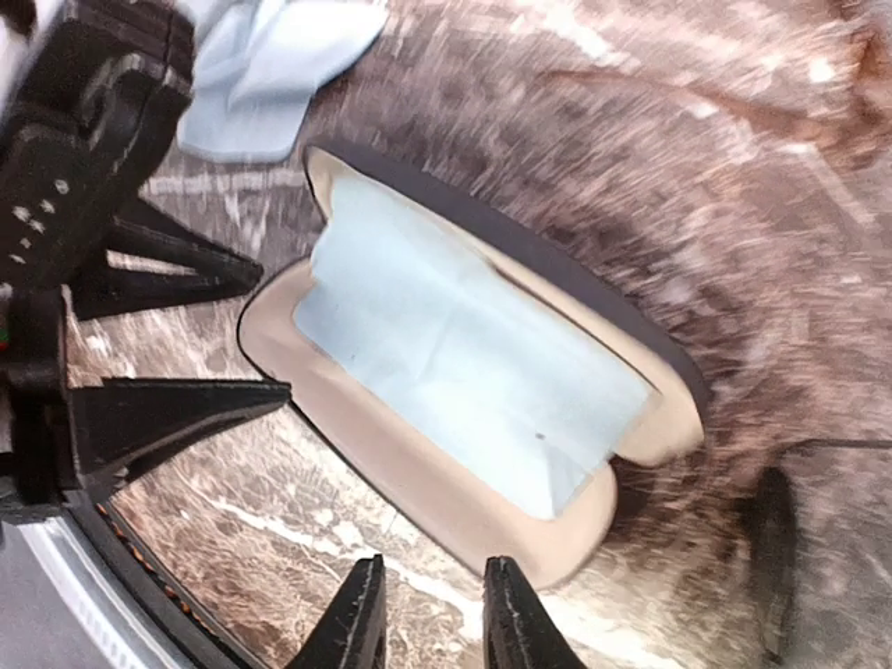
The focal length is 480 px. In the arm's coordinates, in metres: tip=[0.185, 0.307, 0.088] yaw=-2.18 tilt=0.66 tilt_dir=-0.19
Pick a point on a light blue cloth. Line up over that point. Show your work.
Light blue cloth: pixel (521, 396)
Going straight down, the gripper lands at: (502, 505)
Offset right in the picture: about 0.010 m
Offset up in the picture: about 0.041 m
Picture right, in the arm's axes = (cos(yaw), sin(yaw)) = (cos(-2.18), sin(-2.18)) = (-0.572, -0.820)
Picture up, in the arm's axes = (-sin(yaw), cos(yaw)) = (0.820, -0.572)
Move = offset right * picture right + offset up * picture up = 0.010 * (-0.572, -0.820) + 0.041 * (0.820, -0.572) = (0.028, -0.032) m
Target = tip + move = (0.185, 0.307) + (0.028, -0.032) = (0.213, 0.275) m
Length of the move = sqrt(0.028^2 + (-0.032)^2) = 0.043 m
Lined up before the move (within 0.02 m)? 0.043 >= 0.02, so no
